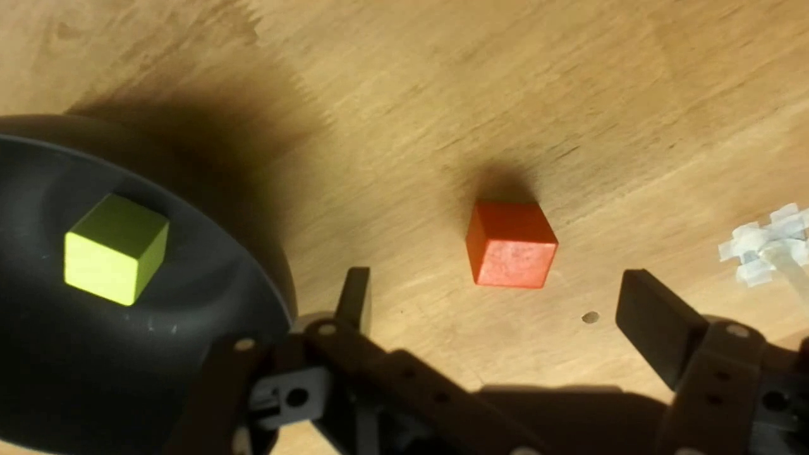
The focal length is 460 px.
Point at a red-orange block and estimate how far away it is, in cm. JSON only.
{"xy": [512, 244], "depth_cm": 20.0}
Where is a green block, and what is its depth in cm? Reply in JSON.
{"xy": [116, 237], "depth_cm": 20.0}
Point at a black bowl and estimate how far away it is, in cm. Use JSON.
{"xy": [102, 357], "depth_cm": 25.0}
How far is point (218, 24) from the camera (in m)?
0.180
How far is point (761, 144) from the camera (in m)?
0.215
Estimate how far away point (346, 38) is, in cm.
18.5
